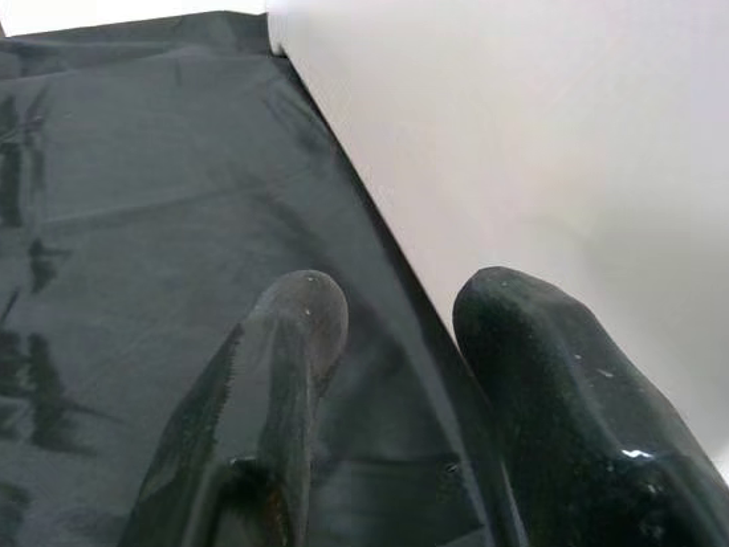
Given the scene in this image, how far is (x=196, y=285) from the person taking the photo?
0.257 metres

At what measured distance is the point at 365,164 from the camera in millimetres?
328

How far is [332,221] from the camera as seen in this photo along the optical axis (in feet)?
0.999

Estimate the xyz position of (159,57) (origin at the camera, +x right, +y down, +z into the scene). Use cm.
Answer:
(-17.3, -18.2, 44.6)

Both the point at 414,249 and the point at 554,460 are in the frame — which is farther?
the point at 414,249

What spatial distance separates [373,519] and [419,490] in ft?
0.065

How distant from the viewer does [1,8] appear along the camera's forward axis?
0.456m

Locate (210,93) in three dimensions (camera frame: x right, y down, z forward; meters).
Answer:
(-0.120, -0.140, 0.412)

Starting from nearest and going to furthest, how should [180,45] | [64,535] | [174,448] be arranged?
1. [174,448]
2. [64,535]
3. [180,45]

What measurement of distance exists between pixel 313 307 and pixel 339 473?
0.399 feet

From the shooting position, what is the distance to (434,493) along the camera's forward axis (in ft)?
0.616

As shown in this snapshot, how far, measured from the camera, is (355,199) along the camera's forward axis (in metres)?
0.321

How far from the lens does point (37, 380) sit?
21.0 cm

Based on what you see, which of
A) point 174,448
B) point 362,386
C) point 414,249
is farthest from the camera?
point 414,249

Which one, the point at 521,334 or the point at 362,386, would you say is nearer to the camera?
the point at 521,334

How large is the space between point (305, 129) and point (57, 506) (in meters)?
0.281

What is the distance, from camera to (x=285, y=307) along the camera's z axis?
81 mm

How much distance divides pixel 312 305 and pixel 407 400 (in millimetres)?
138

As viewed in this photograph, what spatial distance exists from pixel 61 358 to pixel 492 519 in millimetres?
180

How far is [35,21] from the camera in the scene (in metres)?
0.472

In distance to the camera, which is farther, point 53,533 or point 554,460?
point 53,533

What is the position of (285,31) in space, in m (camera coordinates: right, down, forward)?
(-0.066, -0.202, 0.443)
